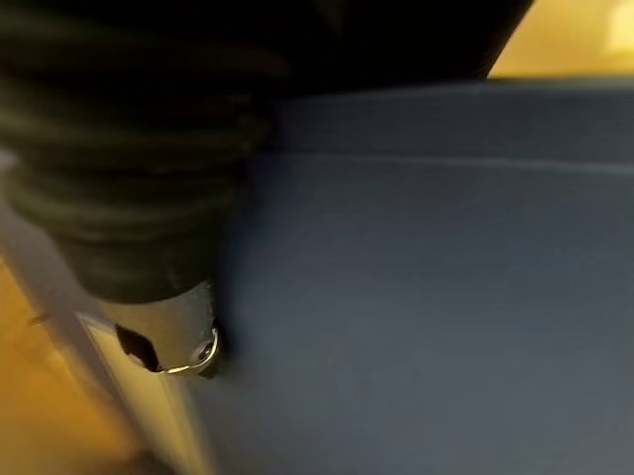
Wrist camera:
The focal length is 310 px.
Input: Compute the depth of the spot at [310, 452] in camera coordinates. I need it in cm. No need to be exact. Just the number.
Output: 13
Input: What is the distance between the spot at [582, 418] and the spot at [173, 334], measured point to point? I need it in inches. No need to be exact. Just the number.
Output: 4
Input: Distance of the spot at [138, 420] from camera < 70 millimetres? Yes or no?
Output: No.
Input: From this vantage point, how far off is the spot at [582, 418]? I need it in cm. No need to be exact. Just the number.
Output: 6
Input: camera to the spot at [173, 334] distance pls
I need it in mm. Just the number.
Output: 79
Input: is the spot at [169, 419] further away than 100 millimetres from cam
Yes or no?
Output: Yes.
